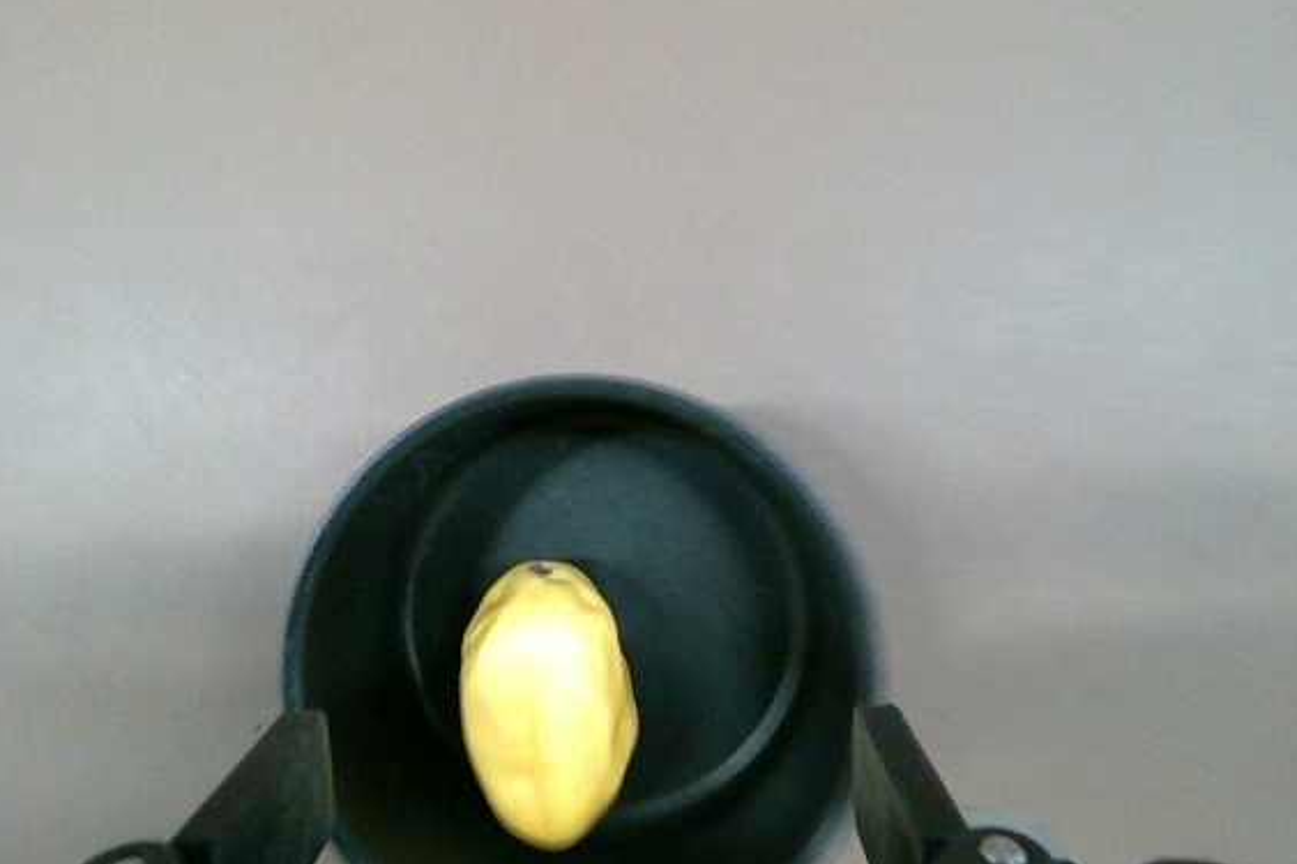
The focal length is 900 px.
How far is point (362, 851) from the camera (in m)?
0.264
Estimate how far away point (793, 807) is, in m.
0.283
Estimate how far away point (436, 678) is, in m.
0.344
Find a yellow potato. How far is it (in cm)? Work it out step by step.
Pixel: (549, 717)
Endpoints: (519, 566), (574, 842)
Size in pixels = √((574 - 519)² + (842 - 566)²) = 281 px
Real size ≈ 8.7 cm
Distance from the camera = focal length · real size / size in pixels = 900 · 8.7 / 281 = 27.9 cm
